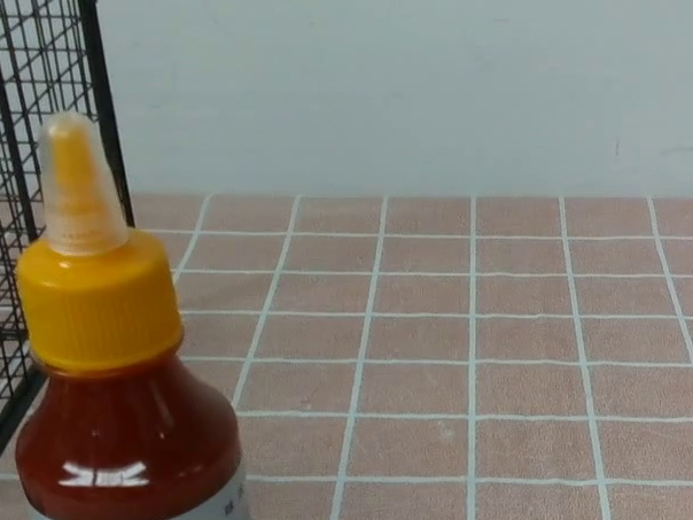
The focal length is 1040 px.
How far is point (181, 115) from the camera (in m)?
0.571
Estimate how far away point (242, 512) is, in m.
0.260
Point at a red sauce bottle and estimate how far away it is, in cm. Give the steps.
Location: (130, 437)
Edges: (18, 467), (231, 408)
Size in pixels = √((231 - 18)² + (467 - 408)²) = 221 px
Real size ≈ 4.8 cm
Distance = focal length × real size / size in pixels = 1040 × 4.8 / 221 = 22.6 cm
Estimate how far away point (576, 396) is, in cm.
43.2
